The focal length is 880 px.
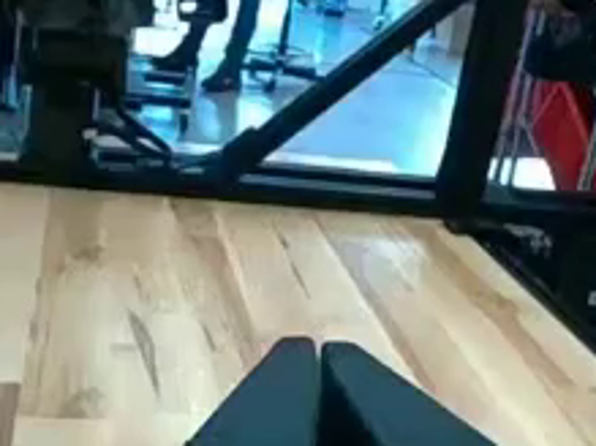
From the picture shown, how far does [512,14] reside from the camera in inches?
28.84

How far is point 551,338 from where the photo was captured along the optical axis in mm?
586

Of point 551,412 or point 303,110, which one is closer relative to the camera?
point 551,412

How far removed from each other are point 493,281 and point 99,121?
13.50 inches

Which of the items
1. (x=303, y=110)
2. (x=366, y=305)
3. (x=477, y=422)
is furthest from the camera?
(x=303, y=110)

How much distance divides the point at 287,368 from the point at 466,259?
621 millimetres

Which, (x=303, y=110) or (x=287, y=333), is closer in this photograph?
(x=287, y=333)

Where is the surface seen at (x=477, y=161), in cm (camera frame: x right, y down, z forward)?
(15.4, -5.3, 77.6)

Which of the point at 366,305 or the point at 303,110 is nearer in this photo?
the point at 366,305

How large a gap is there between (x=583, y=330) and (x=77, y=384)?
1.147 ft

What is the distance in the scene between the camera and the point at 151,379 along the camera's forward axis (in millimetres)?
442

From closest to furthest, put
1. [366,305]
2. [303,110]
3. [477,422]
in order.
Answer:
[477,422] < [366,305] < [303,110]

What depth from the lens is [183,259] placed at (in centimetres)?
60.0

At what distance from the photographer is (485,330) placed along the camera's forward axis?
58.1 centimetres

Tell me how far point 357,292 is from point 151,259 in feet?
0.464

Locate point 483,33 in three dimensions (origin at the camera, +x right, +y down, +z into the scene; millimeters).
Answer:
(151, -155, 736)

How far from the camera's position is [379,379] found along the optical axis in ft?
0.307

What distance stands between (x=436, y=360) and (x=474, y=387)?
0.033 meters

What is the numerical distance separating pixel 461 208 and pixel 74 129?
0.342 meters

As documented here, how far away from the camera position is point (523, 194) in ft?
2.779

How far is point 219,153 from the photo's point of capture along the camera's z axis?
2.488ft

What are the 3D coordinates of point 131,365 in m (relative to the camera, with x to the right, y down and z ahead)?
(-0.086, 0.074, 0.451)

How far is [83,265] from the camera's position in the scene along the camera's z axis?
561 millimetres
